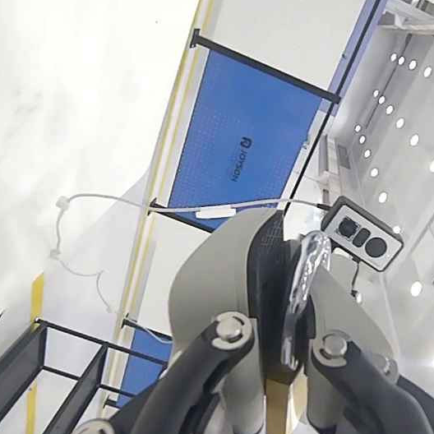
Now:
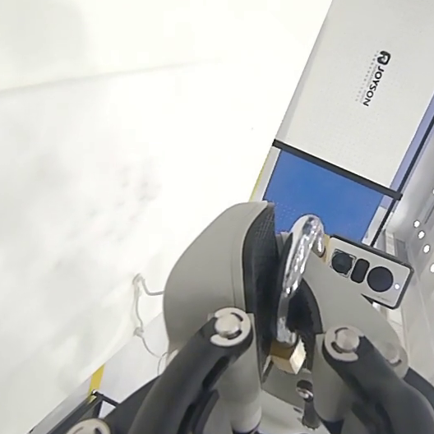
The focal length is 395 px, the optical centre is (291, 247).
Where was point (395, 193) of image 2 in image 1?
[334, 96]
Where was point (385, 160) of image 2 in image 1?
[323, 59]
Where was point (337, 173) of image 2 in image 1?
[273, 75]
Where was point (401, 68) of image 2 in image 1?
out of view
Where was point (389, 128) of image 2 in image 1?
[325, 23]
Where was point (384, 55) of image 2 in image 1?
out of view
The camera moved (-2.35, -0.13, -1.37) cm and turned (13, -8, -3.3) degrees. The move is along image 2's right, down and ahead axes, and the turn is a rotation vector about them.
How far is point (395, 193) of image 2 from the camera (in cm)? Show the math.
In image 1: (334, 96)
Lens distortion: small
Corrected for the turn = (334, 96) rotated by (-13, 8, 3.3) degrees = (393, 194)
Shift in x = 393 - 395 = -2 px, too small to triangulate
Estimated depth ≈ 297.8 cm
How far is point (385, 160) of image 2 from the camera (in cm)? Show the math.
In image 1: (323, 59)
Lens distortion: small
Corrected for the turn = (323, 59) rotated by (-13, 8, 3.3) degrees = (383, 161)
Shift in x = 383 - 385 = -2 px, too small to triangulate
Estimated depth ≈ 292.2 cm
